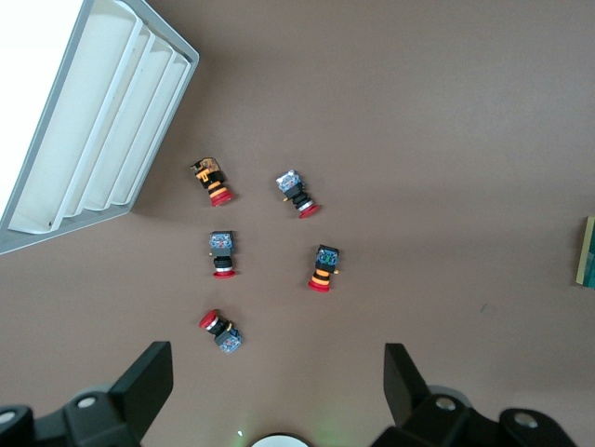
Where along the depth axis is the spot at pixel (115, 371), counting from the camera? Round it.

The depth is 68 cm.

Estimate the camera's range to the spot at pixel (458, 233). Round it.

It's roughly 62 cm from the lens.

What's the camera's distance to the spot at pixel (59, 272)? Round it.

64 cm or so.

Roughly how far is the spot at pixel (458, 233) from the spot at pixel (59, 272) in the actual scene? Round it.

Estimated: 71 cm.

Which is closer to where the photo was taken from, the spot at pixel (337, 405) or the spot at pixel (210, 39)?

That's the spot at pixel (210, 39).

Range to the spot at pixel (544, 135)? Round it.

That's 59 cm.

